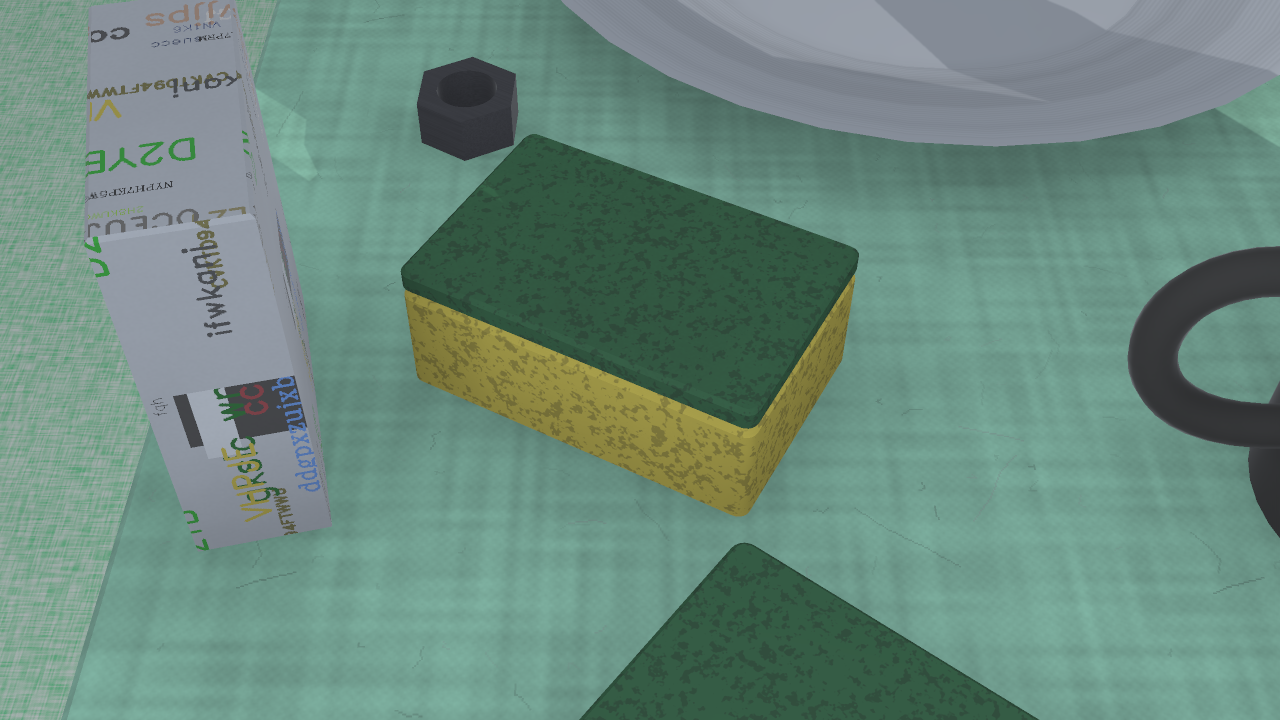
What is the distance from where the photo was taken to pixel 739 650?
0.259 m

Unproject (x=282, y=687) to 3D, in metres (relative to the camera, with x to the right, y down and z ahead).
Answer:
(-0.071, 0.065, 0.289)

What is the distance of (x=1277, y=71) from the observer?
398 millimetres

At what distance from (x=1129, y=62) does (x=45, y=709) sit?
1.027 meters

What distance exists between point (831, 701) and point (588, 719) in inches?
1.66

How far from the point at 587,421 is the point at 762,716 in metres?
0.090

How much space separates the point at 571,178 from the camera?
0.338 m

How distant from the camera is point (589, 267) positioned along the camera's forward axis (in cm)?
31.8

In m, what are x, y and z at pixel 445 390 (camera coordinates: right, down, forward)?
(-0.045, 0.007, 0.339)

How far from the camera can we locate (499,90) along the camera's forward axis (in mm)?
399

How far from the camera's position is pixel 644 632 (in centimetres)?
29.8

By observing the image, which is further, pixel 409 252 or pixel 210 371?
pixel 409 252

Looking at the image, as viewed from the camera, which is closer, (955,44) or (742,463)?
(742,463)

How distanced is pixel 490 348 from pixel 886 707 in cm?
11.9

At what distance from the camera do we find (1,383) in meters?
1.389

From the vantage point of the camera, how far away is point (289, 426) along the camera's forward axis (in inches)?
11.36

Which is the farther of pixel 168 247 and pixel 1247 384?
pixel 1247 384

